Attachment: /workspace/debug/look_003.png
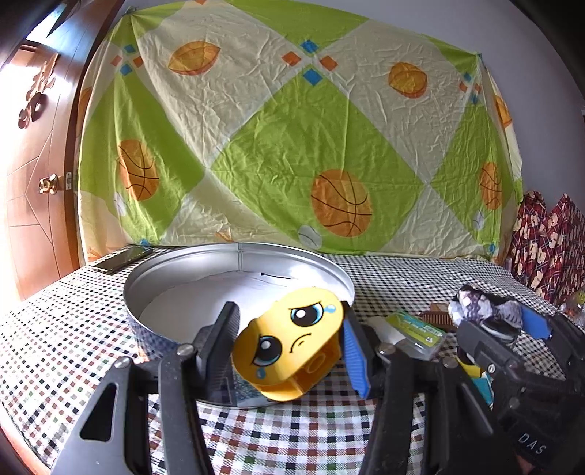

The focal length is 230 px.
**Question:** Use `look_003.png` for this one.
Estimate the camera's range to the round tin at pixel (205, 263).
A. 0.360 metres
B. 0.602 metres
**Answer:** A

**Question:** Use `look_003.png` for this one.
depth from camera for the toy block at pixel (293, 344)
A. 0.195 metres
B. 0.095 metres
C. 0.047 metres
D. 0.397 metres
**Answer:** B

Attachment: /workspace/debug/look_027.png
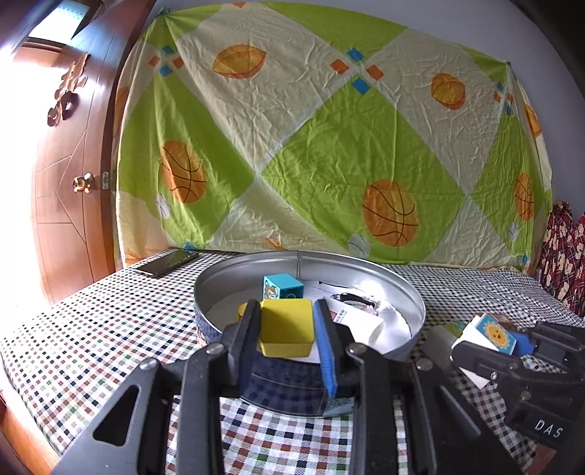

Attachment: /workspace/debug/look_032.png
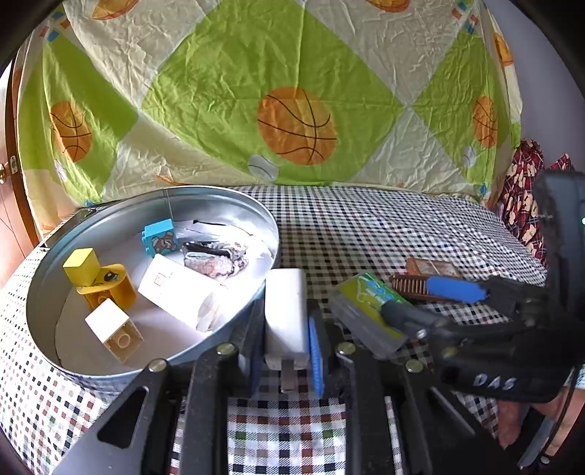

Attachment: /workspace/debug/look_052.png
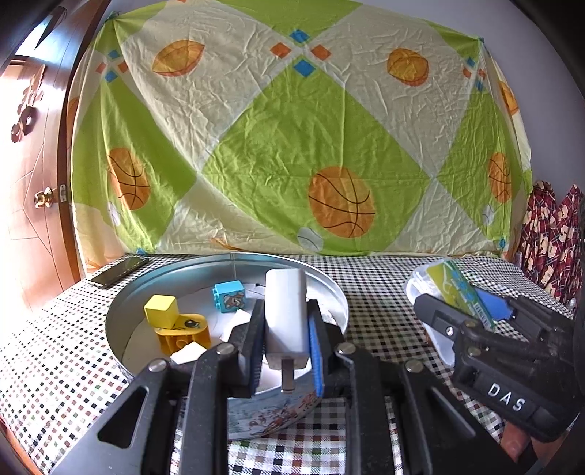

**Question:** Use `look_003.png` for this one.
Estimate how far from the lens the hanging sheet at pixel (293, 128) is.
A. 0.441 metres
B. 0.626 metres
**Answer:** A

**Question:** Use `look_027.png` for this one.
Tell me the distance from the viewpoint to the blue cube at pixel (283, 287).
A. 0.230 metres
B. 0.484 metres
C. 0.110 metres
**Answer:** A

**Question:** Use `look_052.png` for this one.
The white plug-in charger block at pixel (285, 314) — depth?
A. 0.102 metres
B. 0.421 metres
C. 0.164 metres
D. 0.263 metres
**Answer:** A

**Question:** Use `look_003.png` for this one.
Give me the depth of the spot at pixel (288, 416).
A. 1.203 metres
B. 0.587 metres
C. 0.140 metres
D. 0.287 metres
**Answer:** C

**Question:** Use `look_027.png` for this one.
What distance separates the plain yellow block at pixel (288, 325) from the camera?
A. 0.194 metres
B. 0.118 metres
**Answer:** B

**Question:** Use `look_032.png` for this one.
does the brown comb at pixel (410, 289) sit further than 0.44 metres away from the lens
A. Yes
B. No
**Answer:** B

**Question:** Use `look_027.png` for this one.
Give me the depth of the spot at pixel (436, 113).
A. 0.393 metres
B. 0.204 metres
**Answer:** A

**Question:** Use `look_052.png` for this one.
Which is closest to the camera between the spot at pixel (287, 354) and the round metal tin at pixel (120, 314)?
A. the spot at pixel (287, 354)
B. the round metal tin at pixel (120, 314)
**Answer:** A

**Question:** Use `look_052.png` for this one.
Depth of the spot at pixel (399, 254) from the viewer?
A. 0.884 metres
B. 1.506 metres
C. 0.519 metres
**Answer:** C

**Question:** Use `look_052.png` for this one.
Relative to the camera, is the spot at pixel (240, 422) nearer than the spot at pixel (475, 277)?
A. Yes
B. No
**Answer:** A

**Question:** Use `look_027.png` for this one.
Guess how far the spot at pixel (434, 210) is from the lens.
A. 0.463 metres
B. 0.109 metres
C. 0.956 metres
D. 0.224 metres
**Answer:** A

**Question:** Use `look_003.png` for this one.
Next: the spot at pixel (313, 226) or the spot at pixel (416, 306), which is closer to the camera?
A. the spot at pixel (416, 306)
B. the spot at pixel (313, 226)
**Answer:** A

